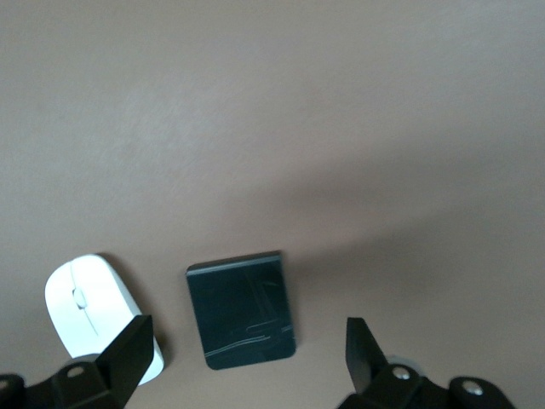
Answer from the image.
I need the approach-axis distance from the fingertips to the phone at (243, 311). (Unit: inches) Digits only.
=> 3.2
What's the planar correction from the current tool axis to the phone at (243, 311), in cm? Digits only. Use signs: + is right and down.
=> [-1.2, 2.9]
